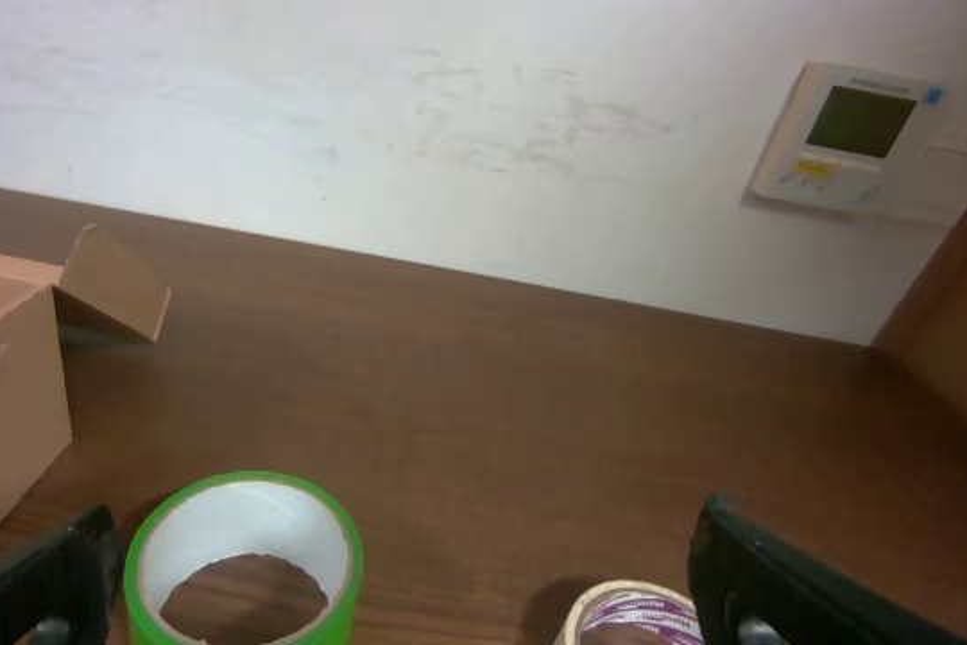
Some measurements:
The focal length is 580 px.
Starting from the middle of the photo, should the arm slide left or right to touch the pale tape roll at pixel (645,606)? right
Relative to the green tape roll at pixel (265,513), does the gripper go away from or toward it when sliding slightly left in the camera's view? toward
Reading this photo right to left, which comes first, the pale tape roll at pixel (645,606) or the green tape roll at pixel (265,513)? the pale tape roll
